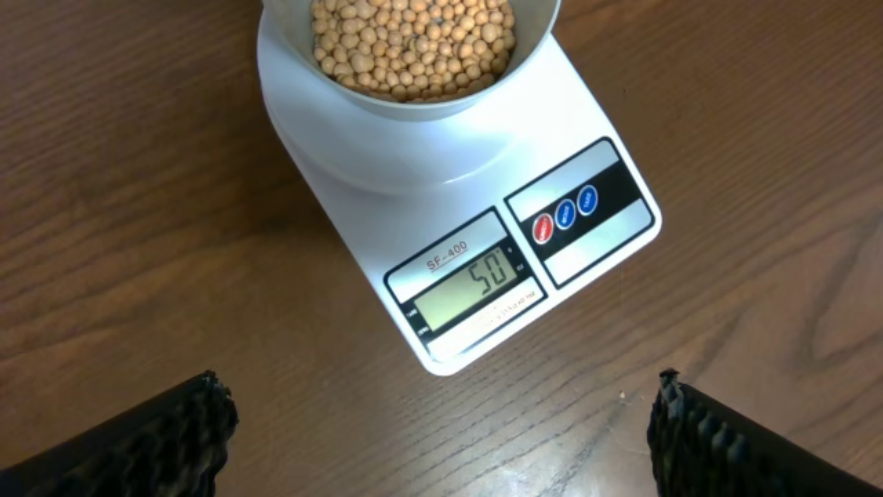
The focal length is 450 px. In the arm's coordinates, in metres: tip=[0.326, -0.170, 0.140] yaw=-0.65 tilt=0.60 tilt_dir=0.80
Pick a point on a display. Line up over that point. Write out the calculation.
Display: pixel (486, 275)
Spot straight below the gripper: (421, 353)
Offset right in the picture ~ 0.032 m
Offset up in the picture ~ 0.038 m
Picture right, in the arm's axes = (cos(yaw), sin(yaw)) = (cos(-0.65), sin(-0.65)) = (0.796, -0.605)
Picture up, in the arm's axes = (-sin(yaw), cos(yaw)) = (0.605, 0.796)
Move = offset right * picture right + offset up * picture up = 0.032 * (0.796, -0.605) + 0.038 * (0.605, 0.796) = (0.048, 0.011) m
Target = tip + move = (0.326, -0.170) + (0.048, 0.011) = (0.374, -0.159) m
Distance to move = sqrt(0.048**2 + 0.011**2) = 0.049 m
Lined up before the move (within 0.02 m)? 0.049 >= 0.02, so no
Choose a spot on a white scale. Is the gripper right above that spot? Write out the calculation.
White scale: pixel (489, 202)
Spot straight below the gripper: (421, 353)
Offset right in the picture ~ 0.033 m
Offset up in the picture ~ 0.075 m
Picture right, in the arm's axes = (cos(yaw), sin(yaw)) = (cos(-0.65), sin(-0.65)) = (0.796, -0.605)
Picture up, in the arm's axes = (-sin(yaw), cos(yaw)) = (0.605, 0.796)
Move = offset right * picture right + offset up * picture up = 0.033 * (0.796, -0.605) + 0.075 * (0.605, 0.796) = (0.072, 0.040) m
Target = tip + move = (0.326, -0.170) + (0.072, 0.040) = (0.398, -0.130) m
Distance to move = sqrt(0.072**2 + 0.040**2) = 0.082 m
Lined up (within 0.02 m)? 0.082 >= 0.02, so no
